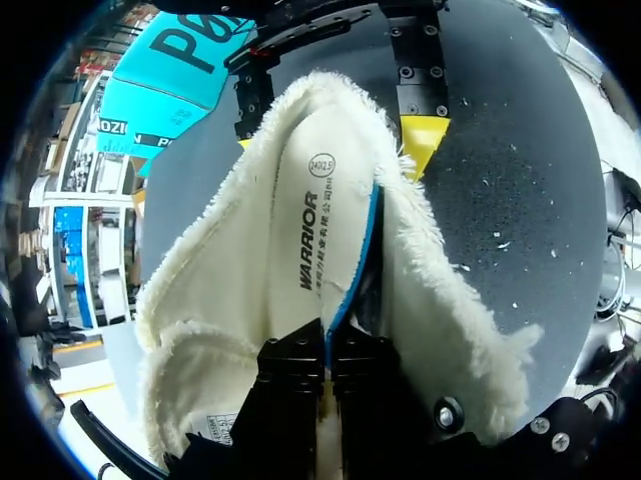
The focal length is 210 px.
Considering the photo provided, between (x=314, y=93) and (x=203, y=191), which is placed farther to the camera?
(x=203, y=191)

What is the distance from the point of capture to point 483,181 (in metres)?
0.087

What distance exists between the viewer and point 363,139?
0.275 ft

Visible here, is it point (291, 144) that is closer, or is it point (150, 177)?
point (291, 144)

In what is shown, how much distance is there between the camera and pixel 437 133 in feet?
0.217

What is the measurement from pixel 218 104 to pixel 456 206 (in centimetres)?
27.1

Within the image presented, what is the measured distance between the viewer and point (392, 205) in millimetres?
72

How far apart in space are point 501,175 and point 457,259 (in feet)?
0.181

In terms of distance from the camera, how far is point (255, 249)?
0.308ft

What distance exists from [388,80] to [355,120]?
65 millimetres

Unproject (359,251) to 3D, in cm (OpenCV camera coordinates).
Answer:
(1.4, 0.2, 9.0)

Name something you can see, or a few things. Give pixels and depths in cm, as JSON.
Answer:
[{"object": "insole", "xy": [301, 200], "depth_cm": 9.7}]

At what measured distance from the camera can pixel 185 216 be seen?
0.218 metres

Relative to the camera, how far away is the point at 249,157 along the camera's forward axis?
8.7 cm

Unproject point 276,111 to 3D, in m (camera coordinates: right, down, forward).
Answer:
(-0.024, -0.066, 0.087)

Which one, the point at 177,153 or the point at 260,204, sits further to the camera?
the point at 177,153

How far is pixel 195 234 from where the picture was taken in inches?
2.51

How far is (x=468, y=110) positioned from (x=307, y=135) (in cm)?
9.8
